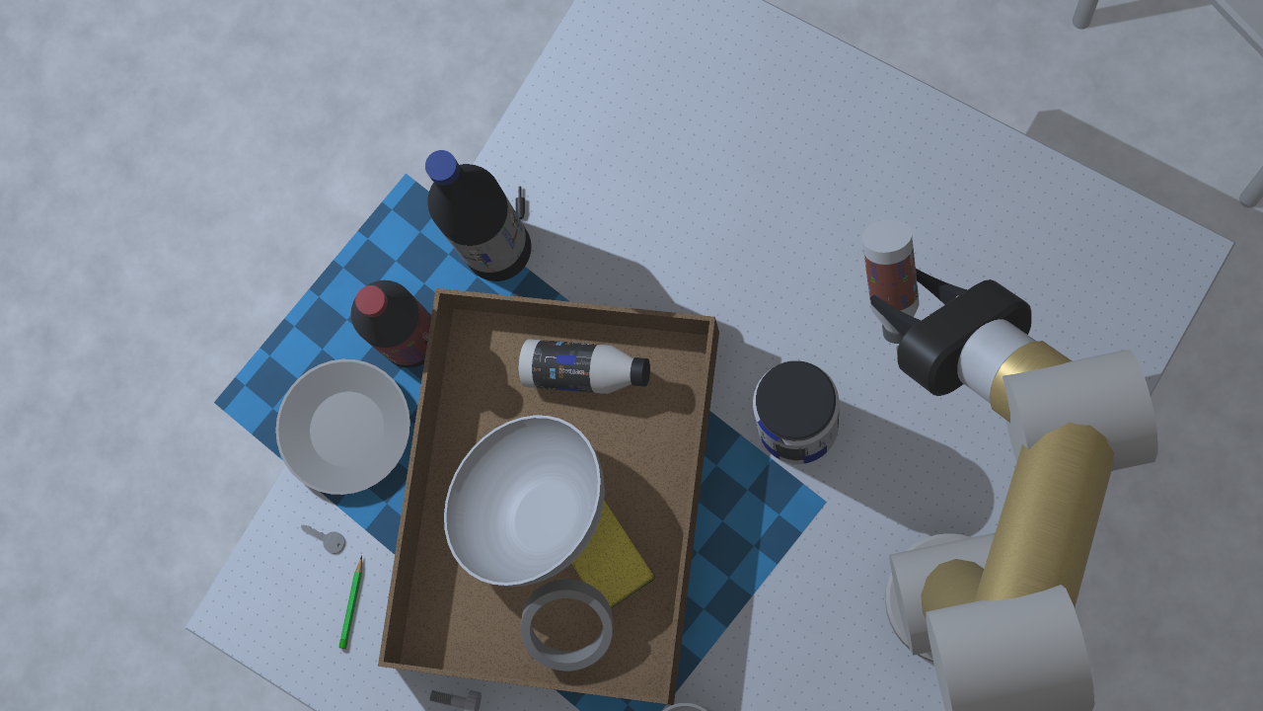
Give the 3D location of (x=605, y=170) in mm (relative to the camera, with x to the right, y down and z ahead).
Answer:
(-29, -206, 1997)

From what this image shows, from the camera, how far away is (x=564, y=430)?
1.886 metres

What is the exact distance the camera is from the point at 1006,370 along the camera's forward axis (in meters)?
1.574

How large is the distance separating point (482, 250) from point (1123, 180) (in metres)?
1.292

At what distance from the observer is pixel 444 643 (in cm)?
190.5

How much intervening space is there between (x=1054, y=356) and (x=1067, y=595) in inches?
10.06

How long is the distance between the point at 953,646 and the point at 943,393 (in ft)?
1.049

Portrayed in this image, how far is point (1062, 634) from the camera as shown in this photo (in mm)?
1372

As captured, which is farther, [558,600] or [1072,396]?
[558,600]

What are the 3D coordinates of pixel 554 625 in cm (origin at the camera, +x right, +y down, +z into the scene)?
(-8.2, 28.5, 189.7)

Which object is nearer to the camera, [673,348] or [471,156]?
[673,348]

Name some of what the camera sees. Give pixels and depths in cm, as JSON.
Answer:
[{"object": "pencil", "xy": [351, 605], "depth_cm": 191.9}, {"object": "plate", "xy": [342, 427], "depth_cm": 196.4}]

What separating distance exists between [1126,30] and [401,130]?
1.161 meters

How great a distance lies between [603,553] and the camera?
74.02 inches

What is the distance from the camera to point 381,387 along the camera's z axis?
1.958m

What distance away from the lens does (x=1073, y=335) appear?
1.904 metres

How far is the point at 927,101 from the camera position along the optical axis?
1.973 meters

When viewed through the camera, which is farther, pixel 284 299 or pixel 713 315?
pixel 284 299
